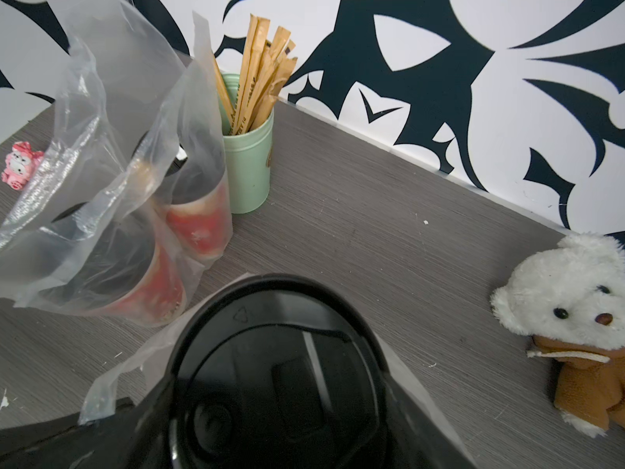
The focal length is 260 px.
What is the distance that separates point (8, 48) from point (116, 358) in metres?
0.548

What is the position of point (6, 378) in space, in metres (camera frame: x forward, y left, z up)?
(0.269, 0.371, -0.164)

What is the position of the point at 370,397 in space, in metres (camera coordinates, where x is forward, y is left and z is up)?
(0.086, -0.018, -0.048)

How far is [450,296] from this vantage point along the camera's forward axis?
42.3 cm

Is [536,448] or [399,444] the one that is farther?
[536,448]

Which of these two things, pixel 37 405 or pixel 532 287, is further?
pixel 532 287

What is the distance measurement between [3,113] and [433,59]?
0.763 meters

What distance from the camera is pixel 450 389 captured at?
1.202 feet

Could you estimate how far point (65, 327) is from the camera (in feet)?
0.997

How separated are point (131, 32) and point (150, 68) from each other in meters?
0.025

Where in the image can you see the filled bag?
(99, 182)

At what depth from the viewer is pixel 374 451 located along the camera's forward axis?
83 mm

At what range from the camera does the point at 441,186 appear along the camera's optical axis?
515 millimetres

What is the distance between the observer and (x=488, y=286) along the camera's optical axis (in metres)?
0.442

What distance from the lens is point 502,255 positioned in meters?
0.470

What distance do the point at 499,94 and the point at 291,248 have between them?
0.376m

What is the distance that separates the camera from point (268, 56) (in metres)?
0.281

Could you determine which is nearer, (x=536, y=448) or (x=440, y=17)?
(x=536, y=448)
